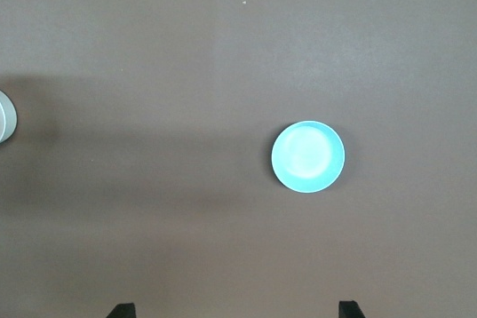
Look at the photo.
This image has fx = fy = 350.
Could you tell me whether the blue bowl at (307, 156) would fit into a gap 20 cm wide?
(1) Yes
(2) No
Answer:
(1)
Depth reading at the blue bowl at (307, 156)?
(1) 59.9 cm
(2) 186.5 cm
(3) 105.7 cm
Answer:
(1)
